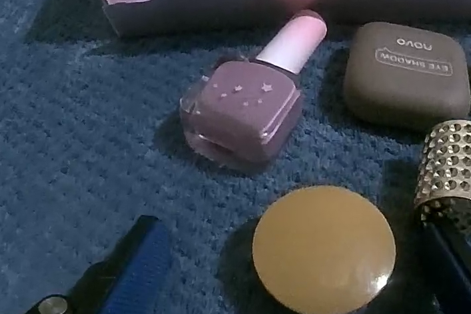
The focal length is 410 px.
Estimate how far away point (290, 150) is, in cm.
14.5
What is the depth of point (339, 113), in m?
0.16
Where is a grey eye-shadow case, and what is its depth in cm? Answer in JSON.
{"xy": [405, 77], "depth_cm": 14.7}
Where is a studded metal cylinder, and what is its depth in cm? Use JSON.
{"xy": [457, 181], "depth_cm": 11.2}
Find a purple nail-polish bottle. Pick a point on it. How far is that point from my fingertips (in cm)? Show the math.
Where the fingertips would meet: at (292, 223), depth ≈ 13.1 cm
Purple nail-polish bottle: at (245, 107), depth ≈ 13.3 cm
Forward = object depth − fingertip depth = 13.3 − 13.1 = 0.2 cm
Right of the fingertips ≈ -1.5 cm
Down from the fingertips ≈ -3.7 cm
Straight-line distance = √(forward² + right² + down²) = √(0.2² + (-1.5)² + (-3.7)²) = 4.0 cm
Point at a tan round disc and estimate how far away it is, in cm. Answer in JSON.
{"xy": [324, 261], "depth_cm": 10.2}
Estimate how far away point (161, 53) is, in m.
0.18
